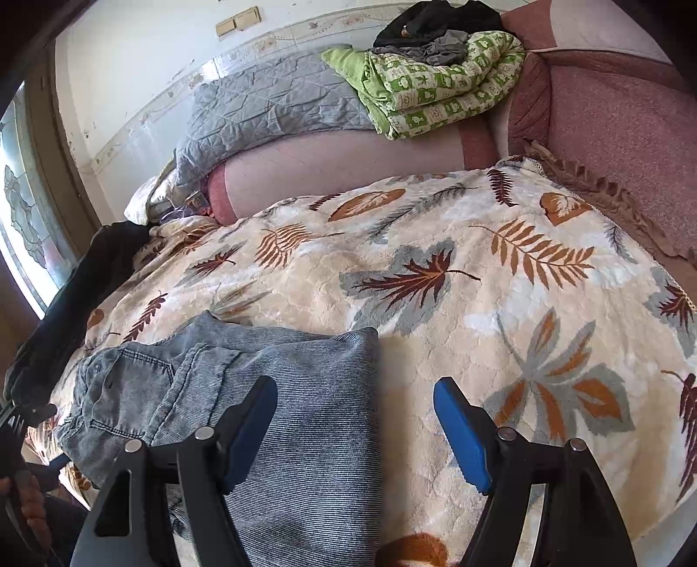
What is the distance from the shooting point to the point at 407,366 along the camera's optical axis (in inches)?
8.00

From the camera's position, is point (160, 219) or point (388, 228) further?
point (160, 219)

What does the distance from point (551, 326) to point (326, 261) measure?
25.5 cm

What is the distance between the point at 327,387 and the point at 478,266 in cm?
21.1

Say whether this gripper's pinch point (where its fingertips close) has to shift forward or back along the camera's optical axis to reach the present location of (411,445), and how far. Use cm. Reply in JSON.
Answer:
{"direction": "forward", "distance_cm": 2.5}

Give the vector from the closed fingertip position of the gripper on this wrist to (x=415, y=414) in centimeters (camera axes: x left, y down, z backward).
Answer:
(-4.2, 3.7, -4.2)

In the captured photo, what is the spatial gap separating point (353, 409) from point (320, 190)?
58.7 cm

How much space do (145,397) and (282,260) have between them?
272 millimetres

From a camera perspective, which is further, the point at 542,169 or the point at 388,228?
the point at 542,169

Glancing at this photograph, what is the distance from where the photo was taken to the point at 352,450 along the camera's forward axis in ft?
0.476

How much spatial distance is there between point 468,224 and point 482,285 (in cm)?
13.2

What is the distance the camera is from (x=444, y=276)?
272 mm

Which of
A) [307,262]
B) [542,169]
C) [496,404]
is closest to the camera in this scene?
[496,404]

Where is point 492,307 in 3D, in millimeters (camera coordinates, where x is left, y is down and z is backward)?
(-128, 0, -224)

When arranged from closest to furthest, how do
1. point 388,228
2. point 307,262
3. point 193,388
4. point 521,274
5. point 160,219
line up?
point 193,388
point 521,274
point 307,262
point 388,228
point 160,219

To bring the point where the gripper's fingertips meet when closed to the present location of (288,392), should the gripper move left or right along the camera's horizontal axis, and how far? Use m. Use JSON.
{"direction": "left", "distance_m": 0.048}

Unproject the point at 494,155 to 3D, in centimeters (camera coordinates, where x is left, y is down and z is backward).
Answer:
(-37.2, -39.9, -54.9)

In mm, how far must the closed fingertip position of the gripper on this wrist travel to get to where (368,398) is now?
47

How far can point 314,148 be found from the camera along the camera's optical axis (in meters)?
0.572

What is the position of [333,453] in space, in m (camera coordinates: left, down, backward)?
(0.012, 0.089, -0.147)

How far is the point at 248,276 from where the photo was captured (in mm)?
384

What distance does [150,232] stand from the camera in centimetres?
69.6

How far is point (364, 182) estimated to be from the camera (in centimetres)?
60.7

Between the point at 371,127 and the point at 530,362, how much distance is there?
1.924ft

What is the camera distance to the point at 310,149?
0.575m

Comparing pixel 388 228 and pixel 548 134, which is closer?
pixel 388 228

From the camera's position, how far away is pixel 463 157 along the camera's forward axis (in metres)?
0.547
